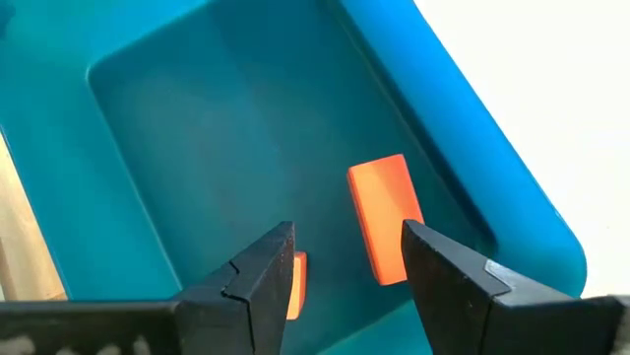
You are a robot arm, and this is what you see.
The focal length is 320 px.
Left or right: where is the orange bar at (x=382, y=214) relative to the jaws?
right
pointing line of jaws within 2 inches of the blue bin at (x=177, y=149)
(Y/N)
N
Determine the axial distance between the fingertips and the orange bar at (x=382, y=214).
2 inches
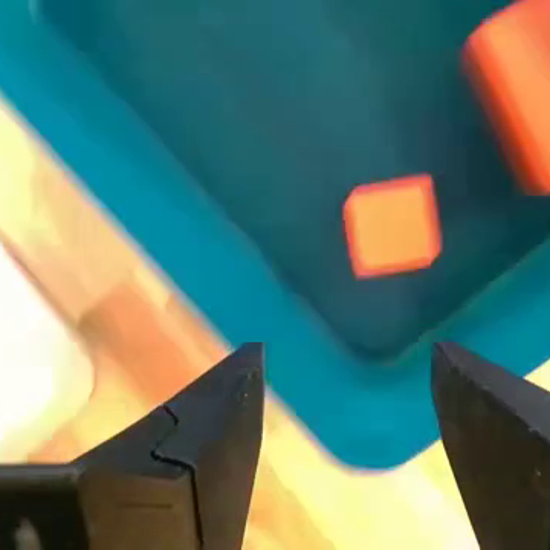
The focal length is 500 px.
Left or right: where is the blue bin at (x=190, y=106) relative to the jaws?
left
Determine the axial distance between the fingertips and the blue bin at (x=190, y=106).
5 inches
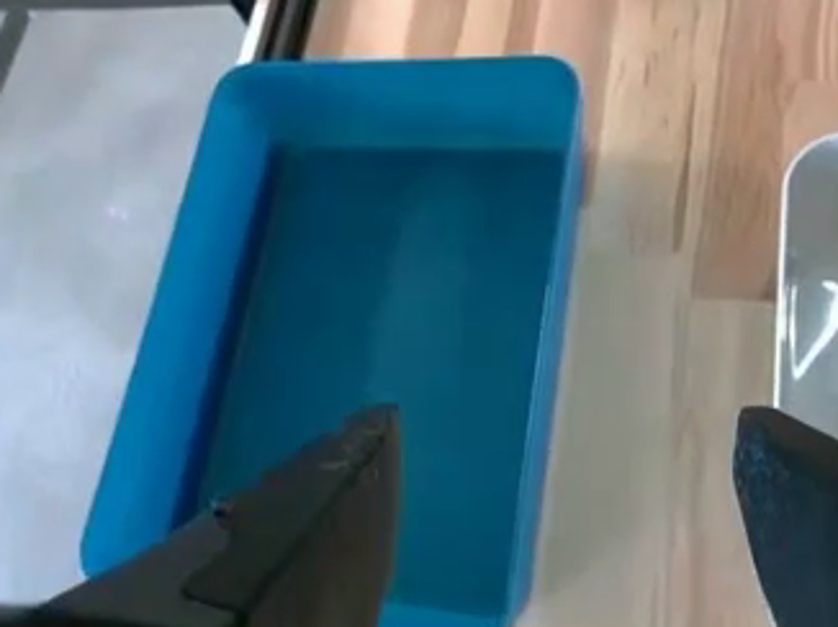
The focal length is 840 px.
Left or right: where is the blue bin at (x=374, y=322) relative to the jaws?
left
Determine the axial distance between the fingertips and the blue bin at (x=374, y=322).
12 inches
